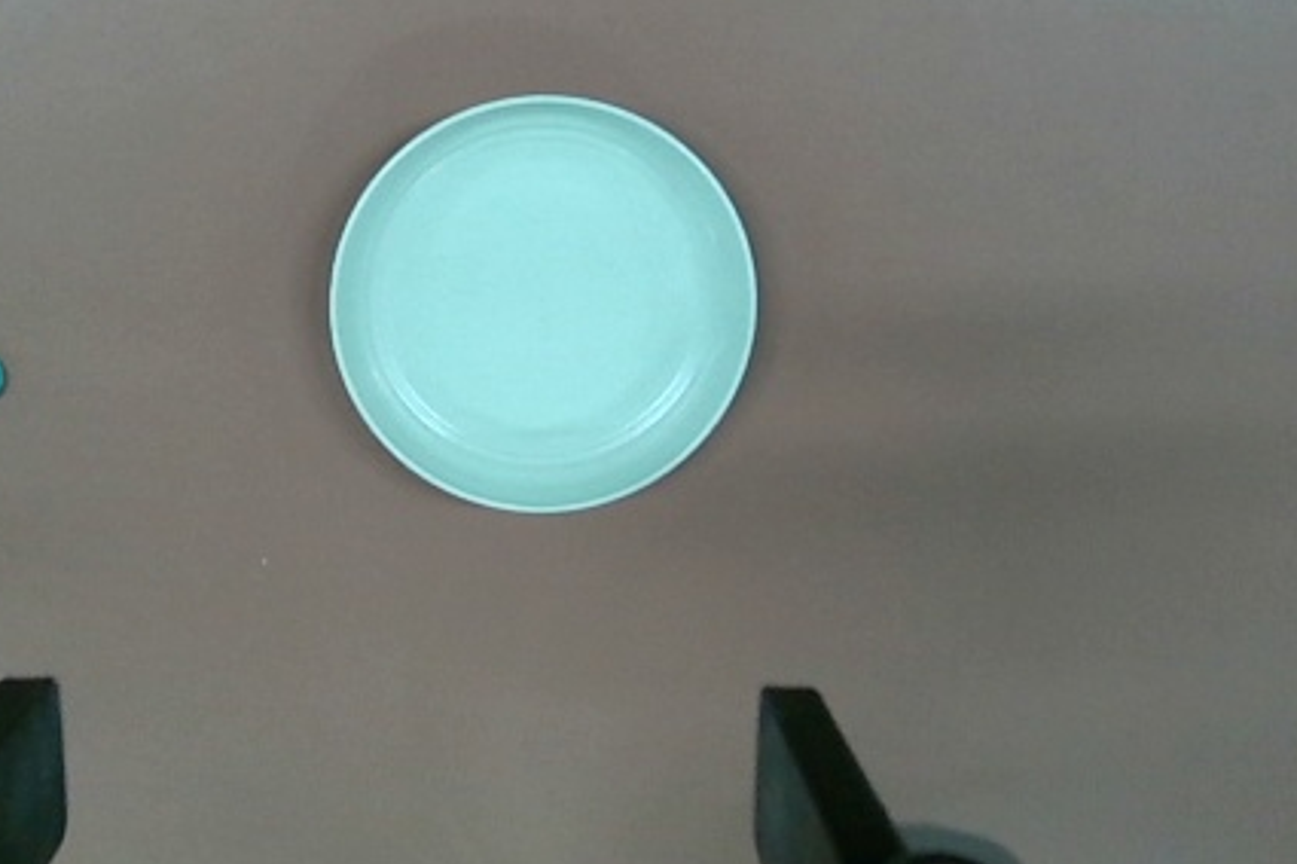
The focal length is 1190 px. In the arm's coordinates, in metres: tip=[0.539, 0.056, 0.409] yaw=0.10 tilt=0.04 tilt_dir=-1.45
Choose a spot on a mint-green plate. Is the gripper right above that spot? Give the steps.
Mint-green plate: at (541, 291)
Spot straight below the gripper: (466, 273)
Offset right in the picture ≈ 0.036 m
Offset up in the picture ≈ -0.010 m
Picture right, in the arm's axes = (cos(yaw), sin(yaw)) = (cos(0.10), sin(0.10)) = (0.995, 0.100)
Picture up, in the arm's axes = (-sin(yaw), cos(yaw)) = (-0.100, 0.995)
Move = offset right × picture right + offset up × picture up = 0.036 × (0.995, 0.100) + (-0.010) × (-0.100, 0.995) = (0.037, -0.006) m
Target = tip + move = (0.539, 0.056) + (0.037, -0.006) = (0.576, 0.050) m
Distance to move = √(0.037² + (-0.006)²) = 0.037 m
Lined up (within 0.02 m)? 0.037 ≥ 0.02, so no
